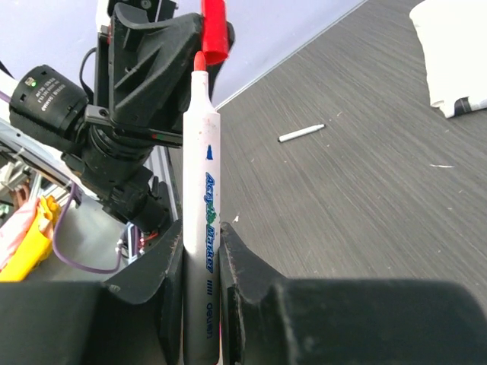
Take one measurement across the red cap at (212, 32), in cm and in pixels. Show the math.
Actual size ≈ 1.1 cm
Opposite edges: (202, 32), (227, 32)
Size in pixels = 227 - 202 = 25 px
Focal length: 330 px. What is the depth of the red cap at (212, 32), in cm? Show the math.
Depth = focal length · actual size / size in pixels = 330 · 1.1 / 25 = 14.5 cm
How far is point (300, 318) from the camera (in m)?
0.031
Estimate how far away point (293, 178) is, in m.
0.527
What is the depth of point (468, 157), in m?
0.389
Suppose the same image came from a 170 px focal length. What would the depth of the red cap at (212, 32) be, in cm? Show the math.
Depth = focal length · actual size / size in pixels = 170 · 1.1 / 25 = 7.5 cm
